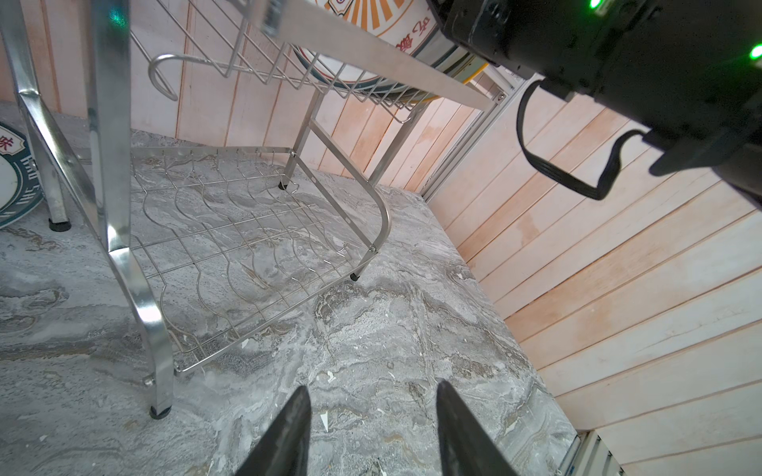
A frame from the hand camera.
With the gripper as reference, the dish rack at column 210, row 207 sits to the left.
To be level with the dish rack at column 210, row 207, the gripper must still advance 0.330 m.
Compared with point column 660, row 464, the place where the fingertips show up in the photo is higher.
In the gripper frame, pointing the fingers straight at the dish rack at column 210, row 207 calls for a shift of 0.253 m left and 0.052 m down.
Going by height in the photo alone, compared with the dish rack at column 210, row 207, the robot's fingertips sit lower.
